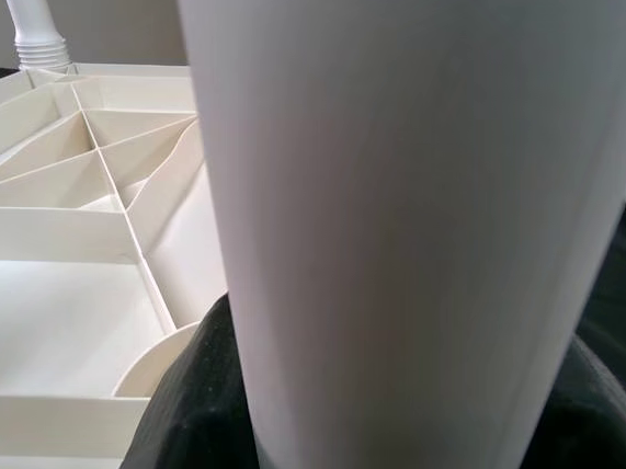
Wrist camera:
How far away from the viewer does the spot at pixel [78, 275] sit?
Close to 24.9 centimeters.
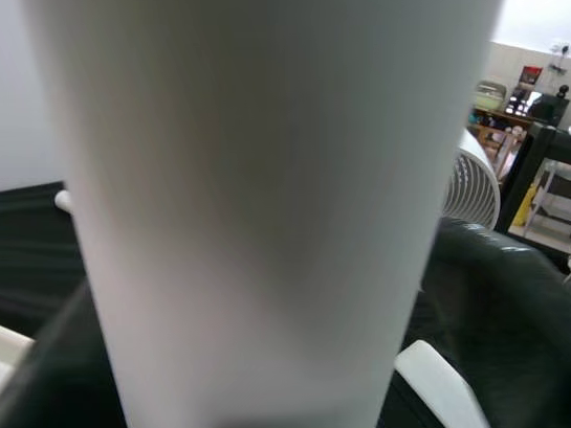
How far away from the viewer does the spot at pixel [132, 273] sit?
Close to 5.6 centimeters.
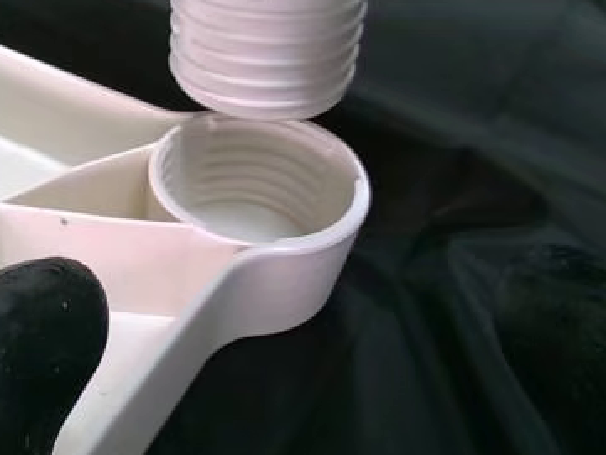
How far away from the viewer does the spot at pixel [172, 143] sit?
Close to 18.2 centimeters.
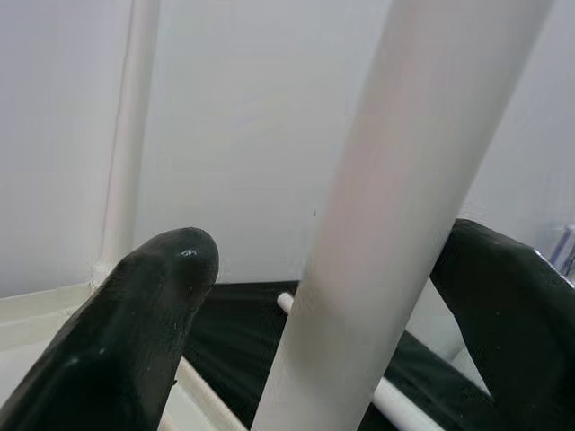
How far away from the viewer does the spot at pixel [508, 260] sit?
Close to 7.1 centimeters.
